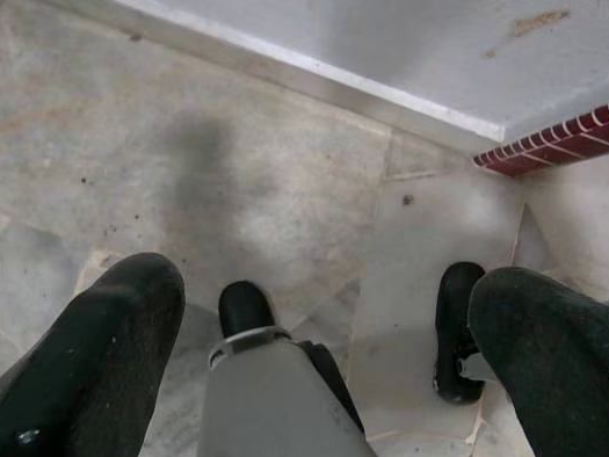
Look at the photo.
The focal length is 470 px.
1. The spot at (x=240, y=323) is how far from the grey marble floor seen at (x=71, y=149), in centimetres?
33.2 cm
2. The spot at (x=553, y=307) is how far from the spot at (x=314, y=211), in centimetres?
58.3 cm
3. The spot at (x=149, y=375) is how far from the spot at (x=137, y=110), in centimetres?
62.9 cm
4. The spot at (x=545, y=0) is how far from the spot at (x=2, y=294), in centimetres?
69.5 cm
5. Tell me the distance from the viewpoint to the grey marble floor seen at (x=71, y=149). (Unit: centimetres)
63.9 cm
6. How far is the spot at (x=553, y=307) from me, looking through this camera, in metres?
0.079 m
